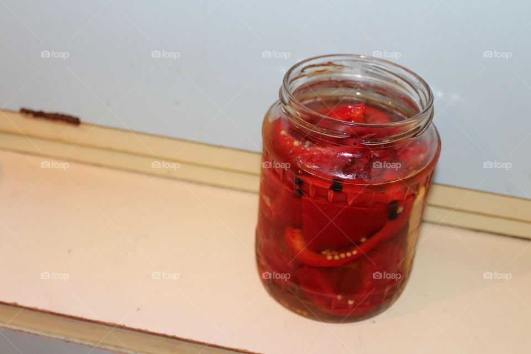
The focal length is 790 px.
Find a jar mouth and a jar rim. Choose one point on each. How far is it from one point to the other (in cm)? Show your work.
Jar mouth: pixel (367, 78), depth ≈ 45.3 cm
Jar rim: pixel (372, 59), depth ≈ 43.4 cm
Offset across the image ≈ 0.8 cm
Depth offset = 45.3 - 43.4 = 1.9 cm
Distance = √(offset across the image² + depth offset²) = √(0.8² + 1.9²) = 2.1 cm
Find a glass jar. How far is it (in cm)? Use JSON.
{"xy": [344, 185], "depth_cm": 39.4}
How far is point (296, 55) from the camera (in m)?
0.453
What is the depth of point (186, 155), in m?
0.513
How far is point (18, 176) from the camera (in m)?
0.523
